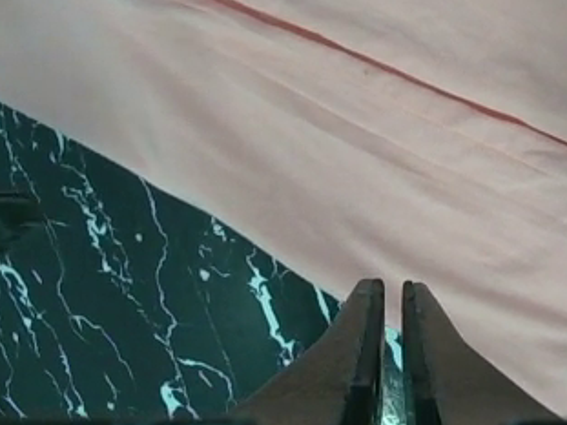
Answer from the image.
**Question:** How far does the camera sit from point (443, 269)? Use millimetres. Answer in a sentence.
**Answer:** The depth at point (443, 269) is 309 millimeters.

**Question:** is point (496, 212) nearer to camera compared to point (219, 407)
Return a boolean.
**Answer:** False

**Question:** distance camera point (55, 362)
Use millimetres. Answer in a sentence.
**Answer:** Seen from the camera, point (55, 362) lies at a depth of 498 millimeters.

